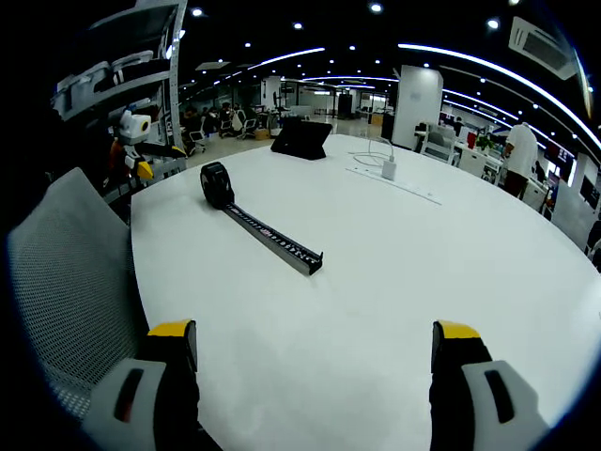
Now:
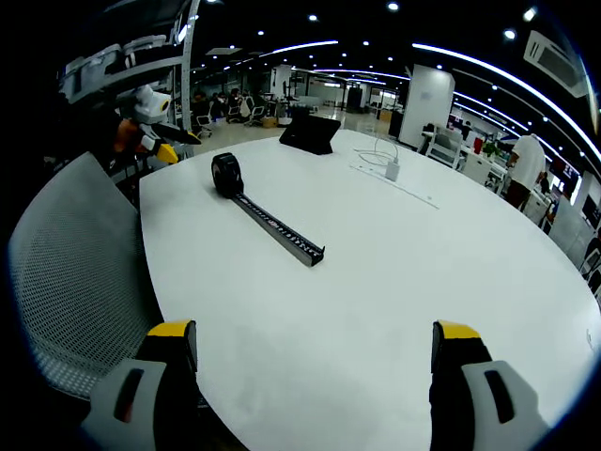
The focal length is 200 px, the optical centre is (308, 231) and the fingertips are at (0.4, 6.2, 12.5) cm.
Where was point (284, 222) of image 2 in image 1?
[277, 230]
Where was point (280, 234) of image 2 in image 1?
[274, 243]
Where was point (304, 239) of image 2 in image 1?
[300, 246]
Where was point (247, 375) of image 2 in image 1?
[246, 382]
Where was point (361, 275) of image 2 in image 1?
[363, 280]
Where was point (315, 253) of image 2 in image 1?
[312, 260]
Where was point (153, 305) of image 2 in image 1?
[142, 320]
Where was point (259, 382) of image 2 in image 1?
[259, 388]
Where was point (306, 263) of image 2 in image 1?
[304, 272]
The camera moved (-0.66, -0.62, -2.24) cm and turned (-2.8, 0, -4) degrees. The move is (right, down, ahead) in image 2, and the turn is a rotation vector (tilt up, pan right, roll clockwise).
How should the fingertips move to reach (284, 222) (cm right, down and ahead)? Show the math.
Same point in image 1: (277, 230)
Lens distortion: small
Corrected for the turn = (277, 230) rotated by (2.8, 0, 4) degrees = (277, 218)
Shift in x = 277 − 284 = -7 px, too small to triangulate
Estimated depth ≈ 34.5 cm
Right of the camera ≈ -4.3 cm
Down from the camera ≈ -1.6 cm
Offset = (right, down, depth) − fingertips = (-4.3, -1.6, 34.5) − (0.4, 6.2, 12.5) = (-4.7, -7.8, 22.0) cm
Would the fingertips close on that exact spot? no
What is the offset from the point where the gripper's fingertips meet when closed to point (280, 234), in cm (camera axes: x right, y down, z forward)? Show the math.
Same point in image 1: (274, 243)
Lens distortion: small
Corrected for the turn = (274, 243) rotated by (2.8, 0, 4) degrees = (274, 231)
Shift in x = 274 − 280 = -6 px, too small to triangulate
Estimated depth ≈ 30.3 cm
Right of the camera = (x − centre x) × depth / focal length = (280 − 308) × 30.3 / 200 = -4.2 cm
Down from the camera = (y − centre y) × depth / focal length = (234 − 231) × 30.3 / 200 = 0.5 cm
Offset = (right, down, depth) − fingertips = (-4.2, 0.5, 30.3) − (0.4, 6.2, 12.5) = (-4.6, -5.7, 17.8) cm
Would the fingertips close on that exact spot? no
